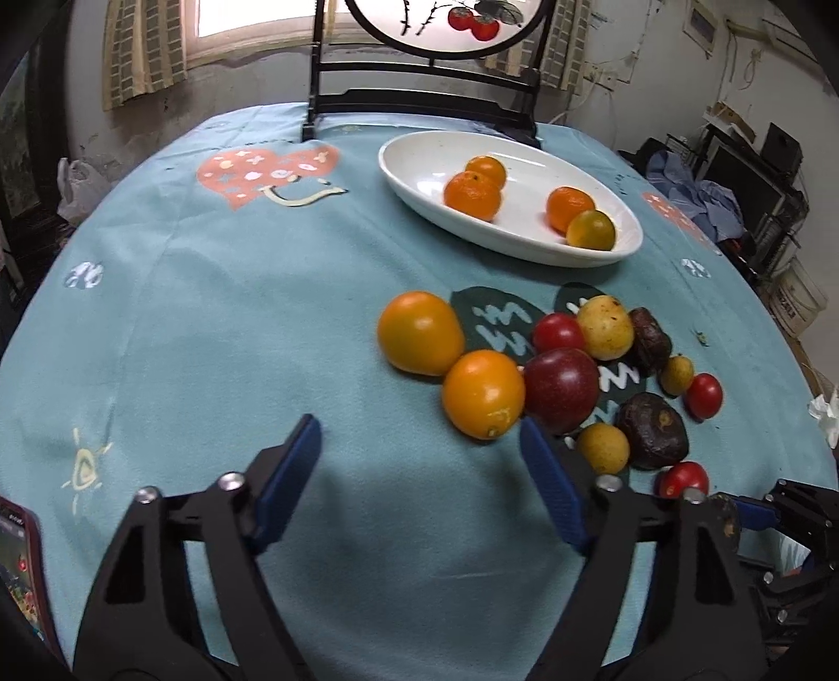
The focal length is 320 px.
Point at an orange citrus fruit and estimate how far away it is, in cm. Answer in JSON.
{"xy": [485, 386], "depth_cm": 12.1}
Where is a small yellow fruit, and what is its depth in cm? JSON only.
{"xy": [677, 376], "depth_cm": 15.5}
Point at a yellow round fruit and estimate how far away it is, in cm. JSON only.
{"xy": [601, 443], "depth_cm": 12.0}
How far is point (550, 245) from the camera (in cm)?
18.1
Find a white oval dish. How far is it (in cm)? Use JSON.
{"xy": [418, 164], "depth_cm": 29.9}
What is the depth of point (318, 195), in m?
0.246
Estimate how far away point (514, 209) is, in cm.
27.1
